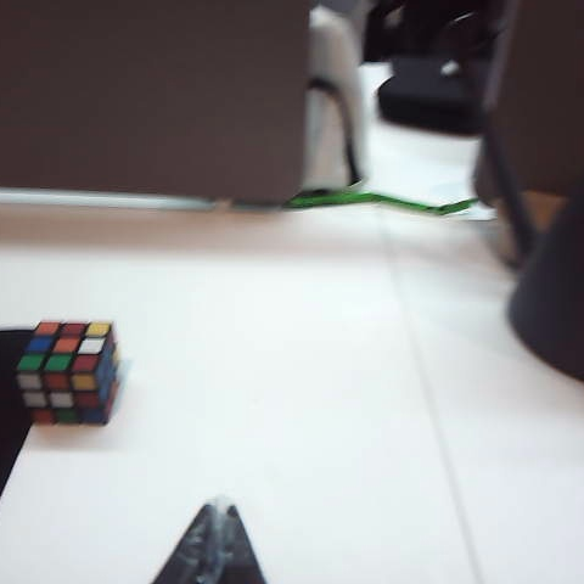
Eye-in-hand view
**Question:** What's the along-axis gap between the gripper tips and the cube in centimeters? Answer in JSON.
**Answer:** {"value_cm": 24.6}

**Question:** Checking alignment with the cube: does the arm go left or right? Answer in JSON.
**Answer:** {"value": "left"}

